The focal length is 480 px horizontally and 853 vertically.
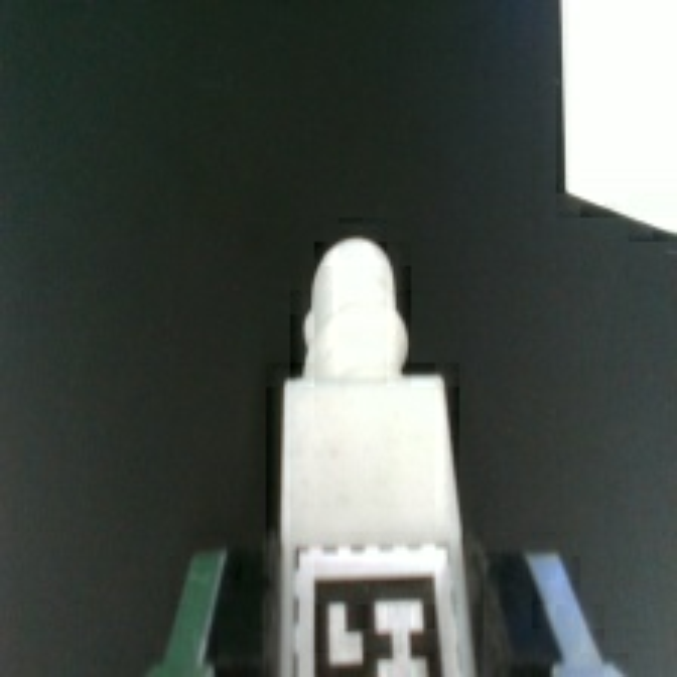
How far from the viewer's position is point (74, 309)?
0.426 feet

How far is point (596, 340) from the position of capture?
0.437ft

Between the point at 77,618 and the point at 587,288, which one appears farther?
the point at 587,288

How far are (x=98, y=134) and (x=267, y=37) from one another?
0.06 metres

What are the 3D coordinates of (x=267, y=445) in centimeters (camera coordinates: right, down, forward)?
(-1.9, 1.6, 11.8)

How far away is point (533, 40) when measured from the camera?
0.18 metres

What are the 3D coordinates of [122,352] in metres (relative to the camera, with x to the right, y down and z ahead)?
(-0.058, 0.003, 0.126)

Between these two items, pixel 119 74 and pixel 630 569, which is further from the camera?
pixel 119 74

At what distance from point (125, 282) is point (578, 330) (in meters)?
0.13

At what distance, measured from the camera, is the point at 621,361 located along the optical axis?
0.431 feet

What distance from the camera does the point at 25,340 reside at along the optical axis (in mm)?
126

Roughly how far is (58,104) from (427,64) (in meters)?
0.13

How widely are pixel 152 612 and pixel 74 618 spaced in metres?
0.02

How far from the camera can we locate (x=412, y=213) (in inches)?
5.80

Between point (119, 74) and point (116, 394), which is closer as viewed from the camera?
point (116, 394)

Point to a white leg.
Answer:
[367,454]

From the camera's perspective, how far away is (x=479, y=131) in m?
0.16

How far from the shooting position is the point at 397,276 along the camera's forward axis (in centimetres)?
13.8
